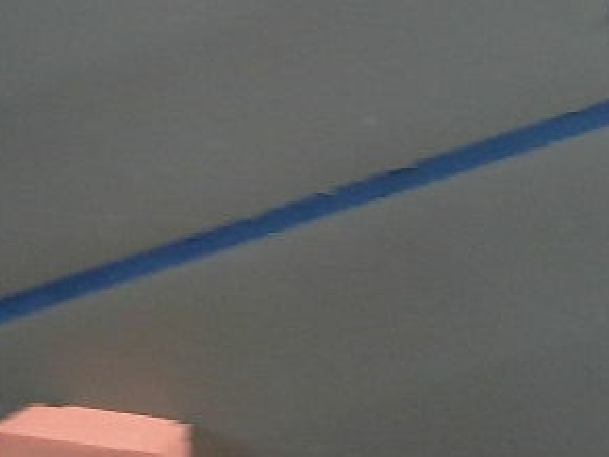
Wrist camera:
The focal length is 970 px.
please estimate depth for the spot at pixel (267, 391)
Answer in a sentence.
It's 392 mm away.
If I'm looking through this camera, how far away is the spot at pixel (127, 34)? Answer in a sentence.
The camera is 395 mm from the spot at pixel (127, 34).
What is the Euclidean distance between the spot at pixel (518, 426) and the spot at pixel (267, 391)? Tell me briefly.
Best guess: 102 mm.
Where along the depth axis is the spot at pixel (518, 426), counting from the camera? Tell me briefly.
Maybe 388 mm.
